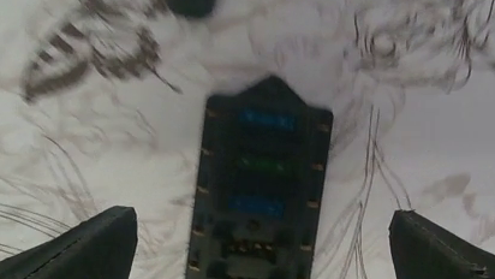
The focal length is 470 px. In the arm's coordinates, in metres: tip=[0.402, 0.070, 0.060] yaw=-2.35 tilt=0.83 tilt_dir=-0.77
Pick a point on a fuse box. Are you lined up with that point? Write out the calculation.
Fuse box: at (255, 214)
Where the gripper would land if it went straight down: (256, 208)
Gap right in the image ≈ 0.000 m
Gap up in the image ≈ -0.001 m
Image right, in the arm's axes = (cos(yaw), sin(yaw)) = (cos(-2.35), sin(-2.35)) = (-0.703, -0.711)
Image up, in the arm's axes = (-sin(yaw), cos(yaw)) = (0.711, -0.703)
Move = gap right * image right + gap up * image up = 0.000 * (-0.703, -0.711) + (-0.001) * (0.711, -0.703) = (-0.001, 0.001) m
New position = tip + move = (0.402, 0.070) + (-0.001, 0.001) = (0.401, 0.071) m
Distance to move = sqrt((-0.001)^2 + 0.001^2) = 0.001 m
Lined up (within 0.02 m)? 0.001 < 0.02, so yes
